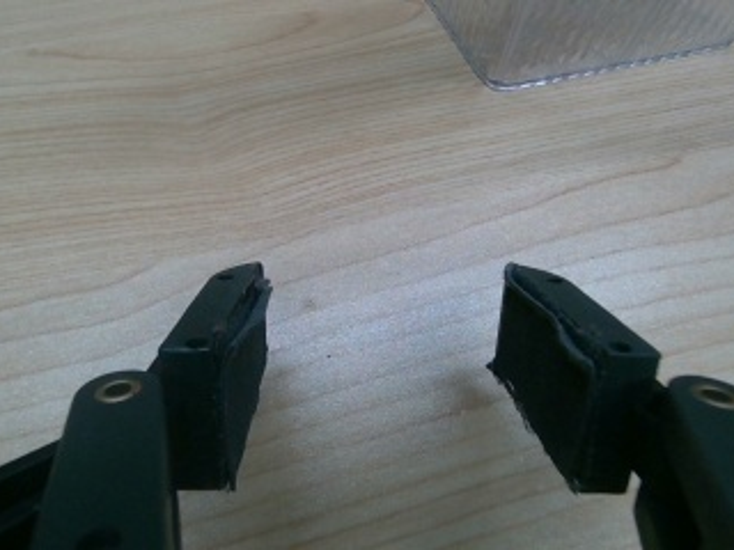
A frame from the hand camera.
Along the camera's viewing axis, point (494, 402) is eleven centimetres out.
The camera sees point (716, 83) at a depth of eighteen centimetres.
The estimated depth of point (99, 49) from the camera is sixteen centimetres.
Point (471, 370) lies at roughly twelve centimetres from the camera.
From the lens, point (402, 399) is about eleven centimetres away.
